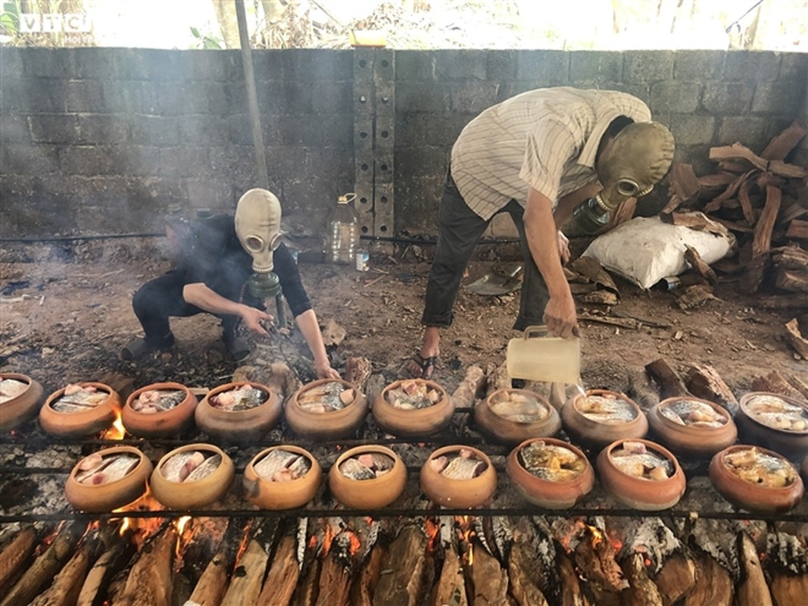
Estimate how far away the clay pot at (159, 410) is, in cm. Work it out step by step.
Edges: (121, 410), (195, 410)
True size: about 34.1 cm
Size in the image = 195 - 121 = 74 px
Focal length: about 570 px
Depth = focal length * true size / size in the image = 570 * 34.1 / 74 = 262.7 cm
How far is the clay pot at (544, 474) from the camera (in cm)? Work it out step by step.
Edges: (506, 472), (594, 472)
True size: about 35.3 cm
Size in the image = 594 - 506 = 88 px
Depth = focal length * true size / size in the image = 570 * 35.3 / 88 = 228.6 cm
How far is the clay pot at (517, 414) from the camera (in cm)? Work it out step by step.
Edges: (472, 418), (560, 418)
True size: about 40.5 cm
Size in the image = 560 - 472 = 88 px
Depth = focal length * true size / size in the image = 570 * 40.5 / 88 = 262.3 cm
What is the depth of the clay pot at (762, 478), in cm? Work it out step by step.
Edges: (709, 464), (803, 495)
True size: about 39.5 cm
Size in the image = sqrt((803 - 709)^2 + (495 - 464)^2) = 99 px
Depth = focal length * true size / size in the image = 570 * 39.5 / 99 = 227.4 cm
